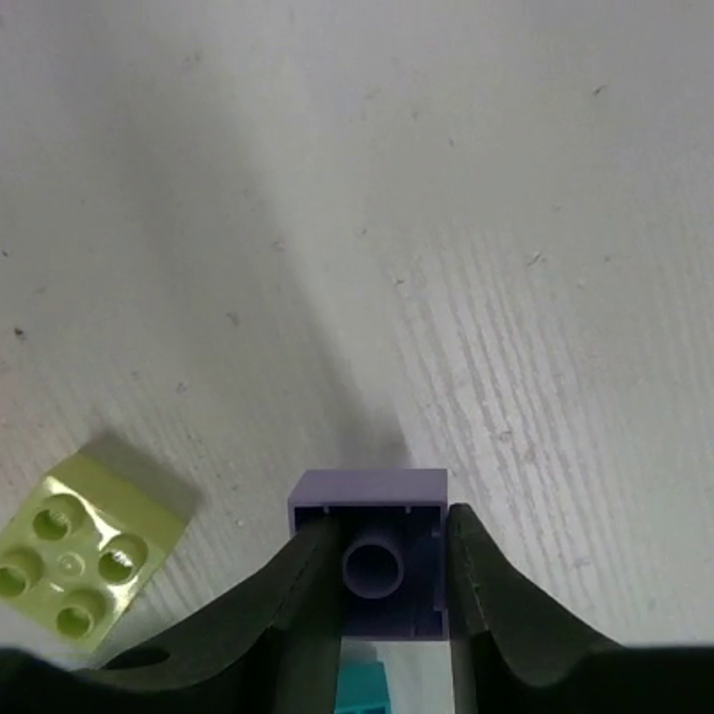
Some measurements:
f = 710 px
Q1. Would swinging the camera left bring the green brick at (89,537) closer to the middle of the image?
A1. yes

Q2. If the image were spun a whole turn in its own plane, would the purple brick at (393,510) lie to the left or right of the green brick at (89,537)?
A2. right

